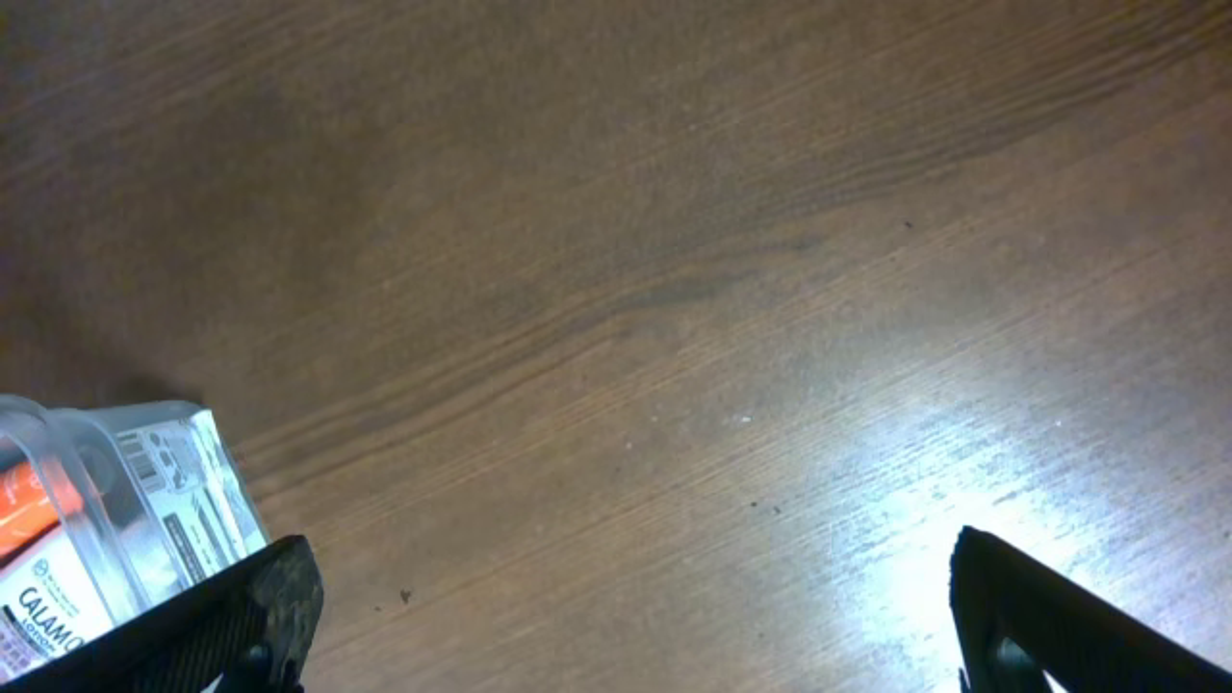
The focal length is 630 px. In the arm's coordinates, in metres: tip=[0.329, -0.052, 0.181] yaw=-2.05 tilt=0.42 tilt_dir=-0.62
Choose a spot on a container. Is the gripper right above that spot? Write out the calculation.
Container: at (135, 468)
Spot straight below the gripper: (586, 414)
Offset right in the image ≈ -0.156 m
Offset up in the image ≈ -0.010 m
Image right, in the arm's axes = (cos(yaw), sin(yaw)) = (cos(-2.05), sin(-2.05)) = (-0.461, -0.887)
Image up, in the arm's axes = (-sin(yaw), cos(yaw)) = (0.887, -0.461)
Move = offset right × image right + offset up × image up = -0.156 × (-0.461, -0.887) + (-0.010) × (0.887, -0.461) = (0.063, 0.143) m
Goal = tip + move = (0.329, -0.052) + (0.063, 0.143) = (0.392, 0.091) m
Length of the move = √(0.063² + 0.143²) = 0.156 m
Lined up (within 0.02 m)? 0.156 ≥ 0.02, so no
